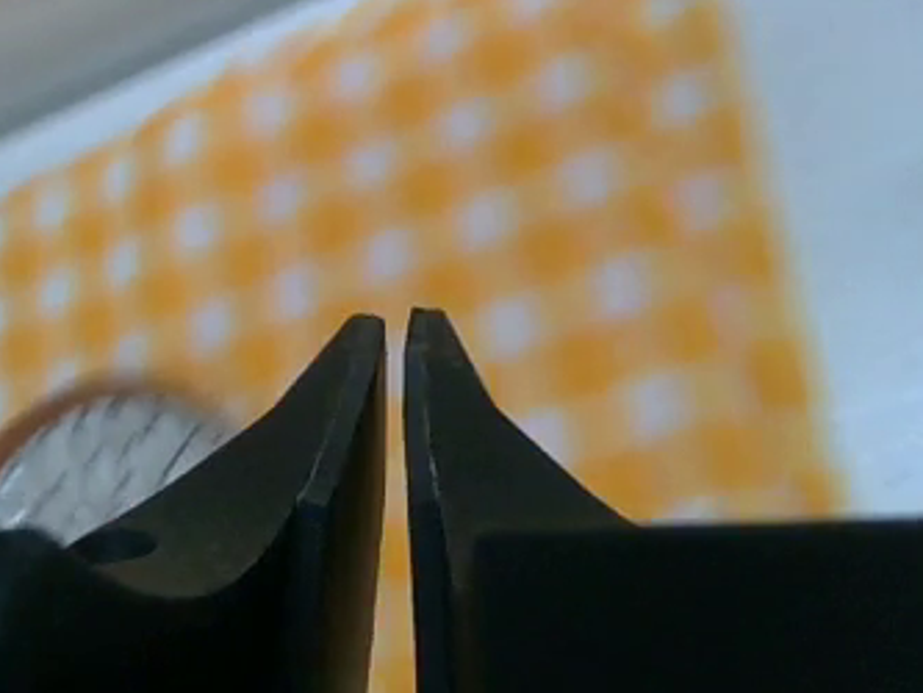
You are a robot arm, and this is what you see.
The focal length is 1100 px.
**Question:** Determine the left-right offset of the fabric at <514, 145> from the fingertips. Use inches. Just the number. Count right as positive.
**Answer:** 1.7

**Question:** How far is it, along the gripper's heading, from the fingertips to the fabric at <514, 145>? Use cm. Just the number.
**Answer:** 27.1

